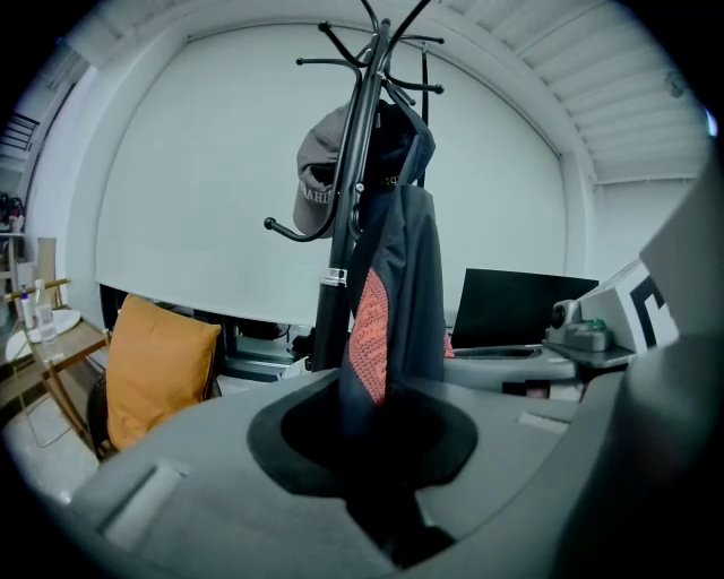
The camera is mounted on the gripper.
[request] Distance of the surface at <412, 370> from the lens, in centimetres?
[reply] ~10.5cm
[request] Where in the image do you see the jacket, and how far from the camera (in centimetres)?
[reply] <396, 307>, 10.6cm
